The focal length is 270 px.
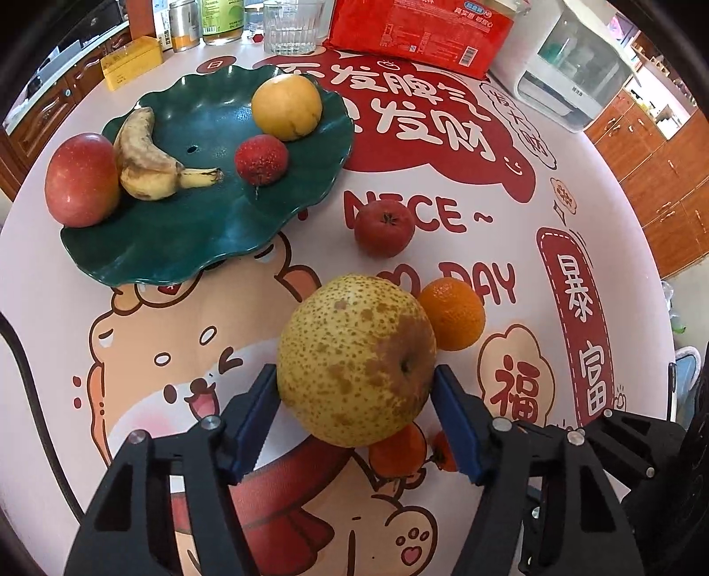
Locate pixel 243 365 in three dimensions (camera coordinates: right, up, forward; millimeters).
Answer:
(-58, -34, 132)

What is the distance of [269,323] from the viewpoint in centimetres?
14.2

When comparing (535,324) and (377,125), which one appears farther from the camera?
(377,125)

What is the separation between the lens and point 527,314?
17.7 centimetres

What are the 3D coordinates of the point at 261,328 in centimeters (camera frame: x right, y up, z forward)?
(-4.9, -1.5, 14.0)

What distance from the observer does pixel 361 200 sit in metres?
0.179

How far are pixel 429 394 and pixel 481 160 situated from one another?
9.35 inches

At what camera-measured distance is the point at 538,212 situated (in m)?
0.222

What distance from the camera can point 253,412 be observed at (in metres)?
0.085

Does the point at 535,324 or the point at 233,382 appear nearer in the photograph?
the point at 233,382

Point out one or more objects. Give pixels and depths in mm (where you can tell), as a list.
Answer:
- green leaf-shaped plate (212, 221): 146 mm
- red lychee (262, 160): 139 mm
- white appliance (571, 66)
- banana (150, 163): 118 mm
- glass (290, 19)
- yellow box (131, 61)

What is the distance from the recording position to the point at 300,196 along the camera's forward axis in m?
0.145

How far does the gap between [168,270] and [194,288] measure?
0.084 ft

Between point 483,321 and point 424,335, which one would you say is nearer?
point 424,335

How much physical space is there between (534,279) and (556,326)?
4.5 cm

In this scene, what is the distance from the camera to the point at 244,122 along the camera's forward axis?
178 mm

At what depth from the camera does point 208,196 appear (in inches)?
5.97

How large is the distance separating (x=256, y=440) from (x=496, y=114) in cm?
45.0
